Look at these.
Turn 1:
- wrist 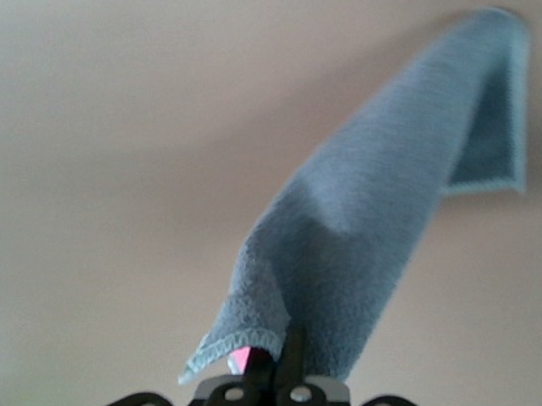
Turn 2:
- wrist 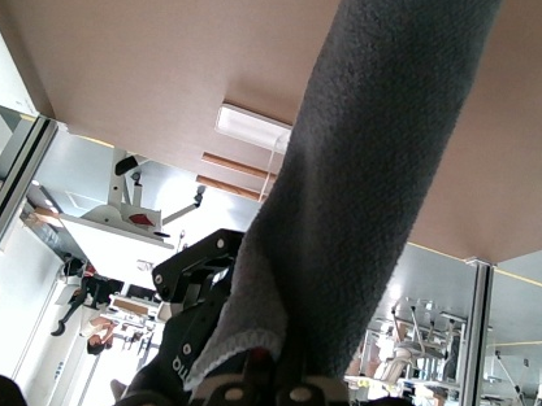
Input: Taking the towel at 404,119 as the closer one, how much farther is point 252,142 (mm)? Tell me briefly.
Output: Roughly 841 millimeters.
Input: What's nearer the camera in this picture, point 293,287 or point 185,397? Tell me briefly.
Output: Point 293,287.
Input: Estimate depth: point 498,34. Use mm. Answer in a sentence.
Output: I'd estimate 567 millimeters.
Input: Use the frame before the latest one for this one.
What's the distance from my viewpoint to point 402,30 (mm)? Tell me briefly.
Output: Depth: 294 millimeters.
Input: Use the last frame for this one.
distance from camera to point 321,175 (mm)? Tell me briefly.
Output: About 164 millimeters.
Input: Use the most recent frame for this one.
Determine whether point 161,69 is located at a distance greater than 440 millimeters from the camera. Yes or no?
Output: yes
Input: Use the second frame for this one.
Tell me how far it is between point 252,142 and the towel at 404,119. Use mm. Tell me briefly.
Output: About 850 millimeters apart.
